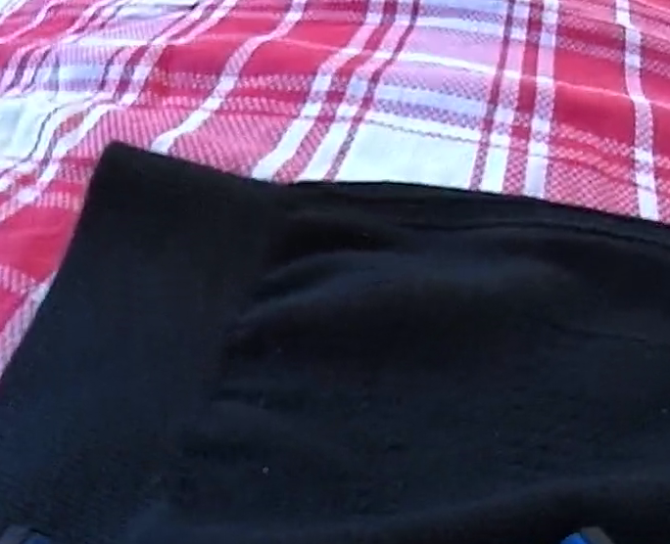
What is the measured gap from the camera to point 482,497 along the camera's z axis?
109 mm

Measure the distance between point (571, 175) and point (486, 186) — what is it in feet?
0.106

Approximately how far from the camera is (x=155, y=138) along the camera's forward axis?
0.210 meters

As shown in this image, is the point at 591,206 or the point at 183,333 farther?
the point at 591,206

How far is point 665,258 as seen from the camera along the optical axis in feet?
0.504

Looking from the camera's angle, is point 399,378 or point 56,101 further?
point 56,101

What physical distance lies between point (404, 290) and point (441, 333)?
0.54 inches

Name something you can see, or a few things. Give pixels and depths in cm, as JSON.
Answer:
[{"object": "big bed", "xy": [417, 17], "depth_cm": 27.1}]

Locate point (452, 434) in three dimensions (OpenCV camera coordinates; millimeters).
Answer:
(25, 34, 121)

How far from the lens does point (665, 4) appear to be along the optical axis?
0.972 ft

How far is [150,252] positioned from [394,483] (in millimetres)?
83

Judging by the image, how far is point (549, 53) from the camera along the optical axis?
0.246 metres

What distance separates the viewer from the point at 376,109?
0.709 ft

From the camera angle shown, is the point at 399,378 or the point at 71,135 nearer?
the point at 399,378

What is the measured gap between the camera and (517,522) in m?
0.104

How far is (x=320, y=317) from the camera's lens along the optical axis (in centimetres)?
13.6

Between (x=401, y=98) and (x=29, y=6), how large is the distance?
27.7 centimetres

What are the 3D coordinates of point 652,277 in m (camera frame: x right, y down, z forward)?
(0.088, -0.001, 0.151)
